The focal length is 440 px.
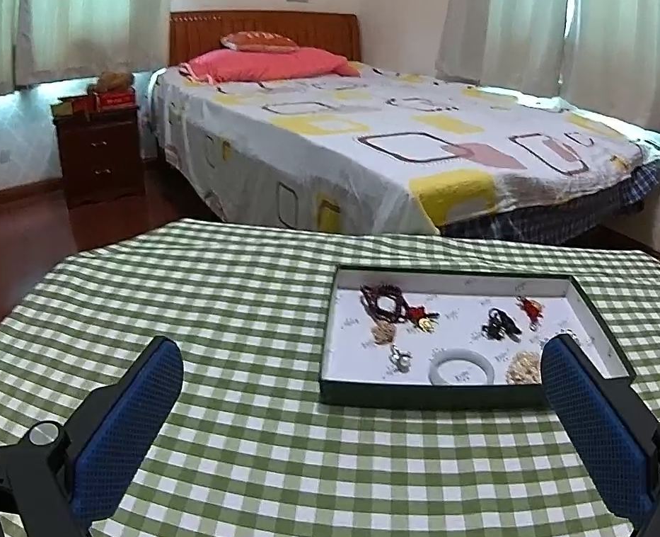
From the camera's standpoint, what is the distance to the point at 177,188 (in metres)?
2.25

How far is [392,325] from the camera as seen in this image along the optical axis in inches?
20.27

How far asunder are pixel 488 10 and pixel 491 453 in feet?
7.10

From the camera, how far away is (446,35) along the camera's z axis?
2.13 m

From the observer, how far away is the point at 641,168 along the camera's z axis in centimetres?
134.0

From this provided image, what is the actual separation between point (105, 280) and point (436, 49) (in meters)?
2.39

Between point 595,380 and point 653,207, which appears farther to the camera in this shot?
point 653,207

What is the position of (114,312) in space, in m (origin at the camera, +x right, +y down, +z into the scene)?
(-0.278, 0.063, 0.513)

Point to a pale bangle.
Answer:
(462, 368)

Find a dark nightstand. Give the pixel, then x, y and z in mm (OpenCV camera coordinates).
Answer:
(100, 147), at (-1176, -574, 1935)

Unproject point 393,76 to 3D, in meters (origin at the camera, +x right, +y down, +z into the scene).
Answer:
(0.371, -1.140, 2.404)

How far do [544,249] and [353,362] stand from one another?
47.8cm

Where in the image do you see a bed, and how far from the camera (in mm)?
[399,144], 978 mm

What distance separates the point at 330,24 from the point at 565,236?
232.6cm

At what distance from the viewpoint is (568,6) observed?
5.018 ft

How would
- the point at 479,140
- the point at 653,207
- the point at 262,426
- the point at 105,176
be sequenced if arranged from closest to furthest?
the point at 262,426 < the point at 479,140 < the point at 653,207 < the point at 105,176

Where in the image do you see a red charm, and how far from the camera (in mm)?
(531, 309), 528 mm

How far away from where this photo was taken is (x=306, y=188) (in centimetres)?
98.6

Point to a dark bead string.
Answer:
[388, 303]

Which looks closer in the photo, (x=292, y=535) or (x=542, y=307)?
(x=292, y=535)

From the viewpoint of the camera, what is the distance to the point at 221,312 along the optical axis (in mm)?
532

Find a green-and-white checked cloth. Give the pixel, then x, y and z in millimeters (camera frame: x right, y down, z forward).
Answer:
(334, 504), at (0, 190, 313)

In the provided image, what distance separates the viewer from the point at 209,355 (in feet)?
1.52
